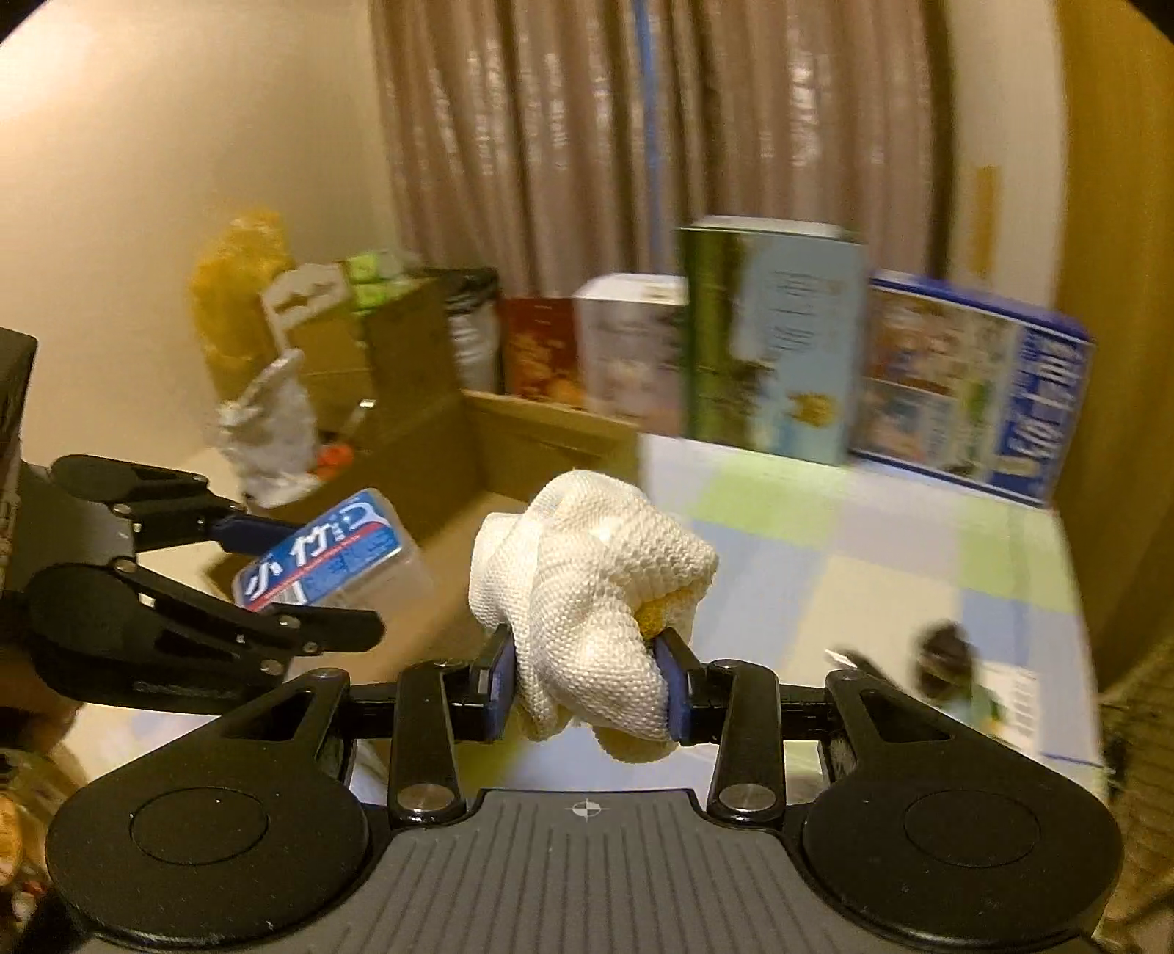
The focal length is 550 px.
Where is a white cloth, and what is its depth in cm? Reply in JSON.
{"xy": [569, 571], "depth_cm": 12.0}
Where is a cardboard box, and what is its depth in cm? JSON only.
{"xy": [454, 455], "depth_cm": 57.8}
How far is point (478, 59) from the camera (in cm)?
127.5
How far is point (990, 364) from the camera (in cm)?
47.3
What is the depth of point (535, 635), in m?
0.118
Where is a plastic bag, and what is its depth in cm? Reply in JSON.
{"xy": [250, 253], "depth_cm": 125.2}
